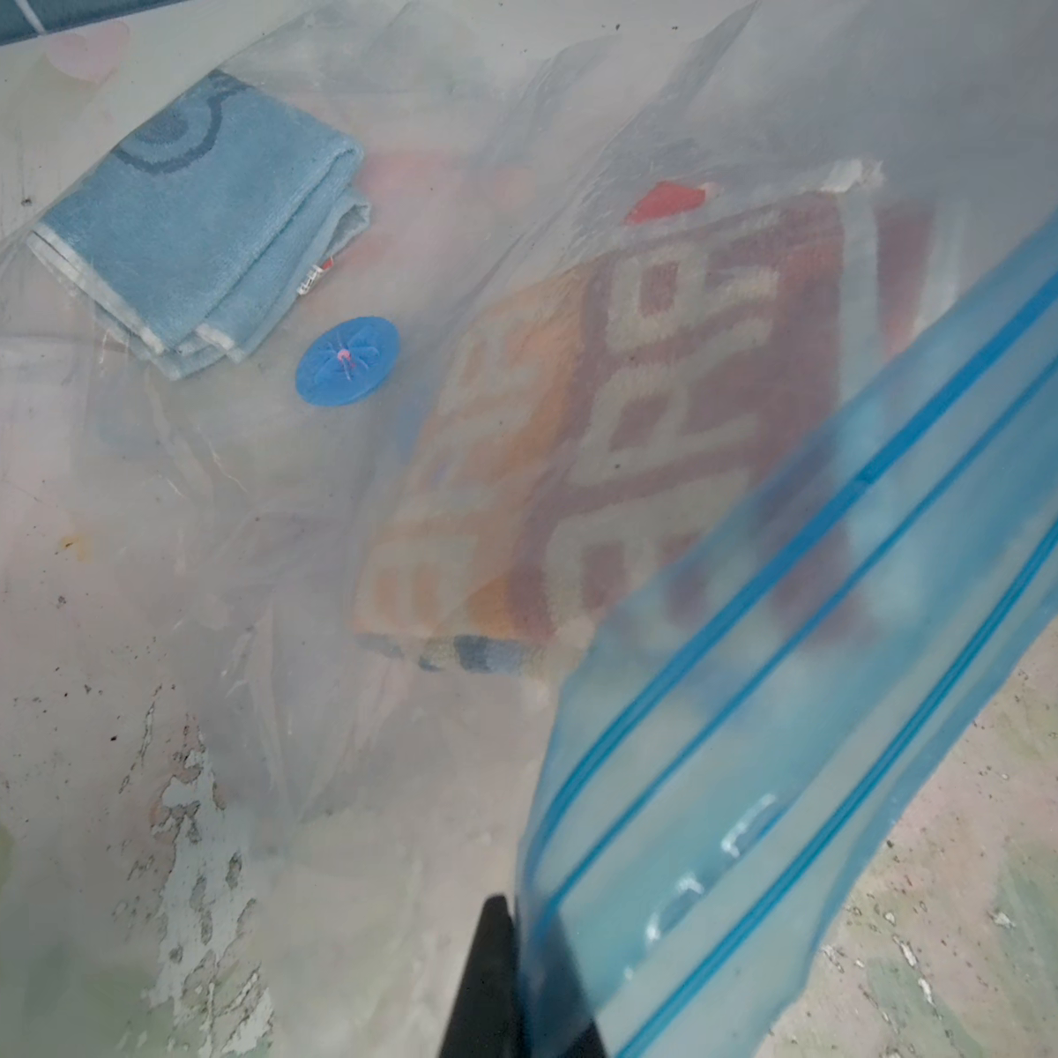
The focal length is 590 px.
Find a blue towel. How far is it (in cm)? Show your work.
Position in the image: (198, 226)
Edges: (110, 322), (310, 116)
Span in pixels = sqrt((310 - 110)^2 + (322 - 116)^2) = 287 px
Physical span: about 14.0 cm
Depth = focal length * physical span / span in pixels = 590 * 14.0 / 287 = 28.8 cm
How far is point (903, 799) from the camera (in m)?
0.24
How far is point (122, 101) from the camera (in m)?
0.35
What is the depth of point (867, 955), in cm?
22.8
